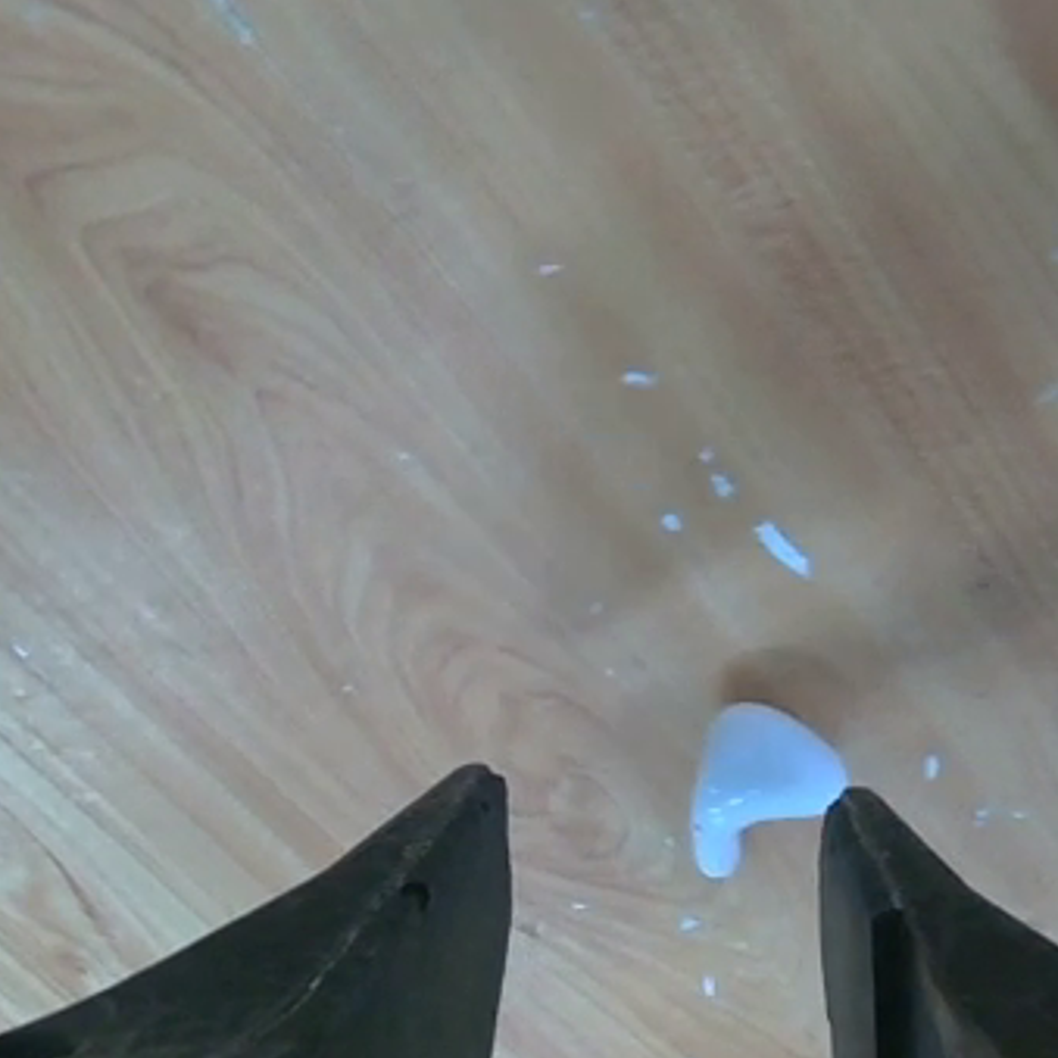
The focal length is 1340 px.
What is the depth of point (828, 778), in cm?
17.2
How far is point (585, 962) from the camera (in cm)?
20.1
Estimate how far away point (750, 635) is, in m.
0.16
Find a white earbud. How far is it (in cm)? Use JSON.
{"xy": [769, 763], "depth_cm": 16.8}
